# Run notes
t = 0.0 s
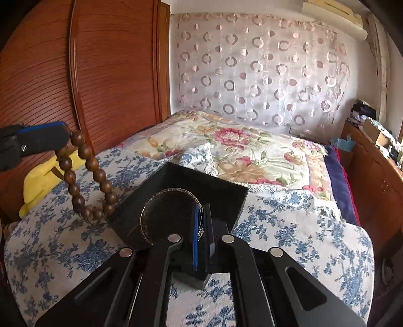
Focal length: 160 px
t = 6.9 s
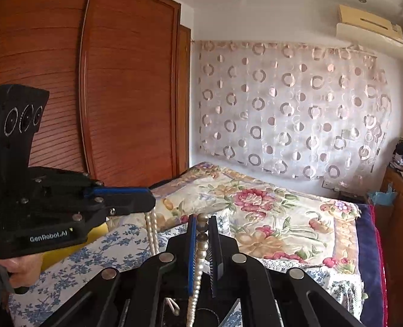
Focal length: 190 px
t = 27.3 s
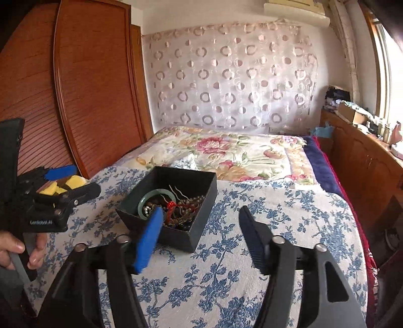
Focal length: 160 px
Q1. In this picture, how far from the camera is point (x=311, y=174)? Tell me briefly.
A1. Around 757 mm.

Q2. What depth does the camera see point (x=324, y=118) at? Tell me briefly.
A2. Depth: 1428 mm.

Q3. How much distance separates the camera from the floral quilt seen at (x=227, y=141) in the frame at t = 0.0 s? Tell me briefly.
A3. 1033 mm.

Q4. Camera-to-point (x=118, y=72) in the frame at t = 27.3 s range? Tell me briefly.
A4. 921 mm, roughly.

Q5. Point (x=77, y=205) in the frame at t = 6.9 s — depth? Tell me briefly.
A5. Somewhere near 104 mm.

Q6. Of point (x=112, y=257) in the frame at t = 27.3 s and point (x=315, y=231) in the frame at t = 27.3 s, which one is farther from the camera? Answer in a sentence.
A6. Point (x=315, y=231) in the frame at t = 27.3 s is further away.

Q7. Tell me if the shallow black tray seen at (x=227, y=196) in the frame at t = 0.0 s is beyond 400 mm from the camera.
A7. no

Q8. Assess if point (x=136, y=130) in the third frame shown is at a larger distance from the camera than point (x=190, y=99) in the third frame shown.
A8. no

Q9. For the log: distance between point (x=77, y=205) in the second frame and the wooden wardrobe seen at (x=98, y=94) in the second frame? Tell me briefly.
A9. Close to 916 mm.

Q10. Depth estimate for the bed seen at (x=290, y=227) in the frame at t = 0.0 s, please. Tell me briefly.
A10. Approximately 197 mm.

